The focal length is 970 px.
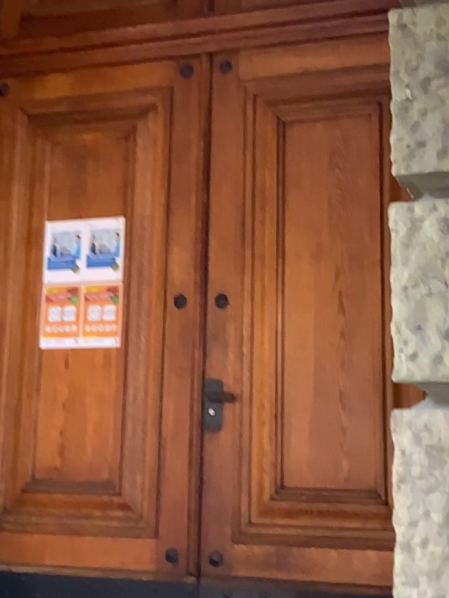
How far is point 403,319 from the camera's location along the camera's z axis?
237 centimetres

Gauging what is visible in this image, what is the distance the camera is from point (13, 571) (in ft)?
14.7

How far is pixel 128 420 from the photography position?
4.43m

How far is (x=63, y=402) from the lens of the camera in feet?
15.0

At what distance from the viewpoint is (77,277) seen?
4.61 m

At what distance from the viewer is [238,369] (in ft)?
14.0

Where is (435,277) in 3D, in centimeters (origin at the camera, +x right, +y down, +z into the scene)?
(51, -5, 234)

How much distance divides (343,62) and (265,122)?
44cm

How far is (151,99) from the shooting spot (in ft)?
15.1

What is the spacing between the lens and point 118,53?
15.1 feet

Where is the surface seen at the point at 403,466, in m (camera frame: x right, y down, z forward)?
(0.43, 0.40, 2.33)

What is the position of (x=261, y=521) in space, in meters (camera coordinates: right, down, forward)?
(0.16, 0.93, 4.15)

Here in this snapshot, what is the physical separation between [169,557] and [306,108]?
6.70ft

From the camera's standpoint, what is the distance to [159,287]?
4451mm
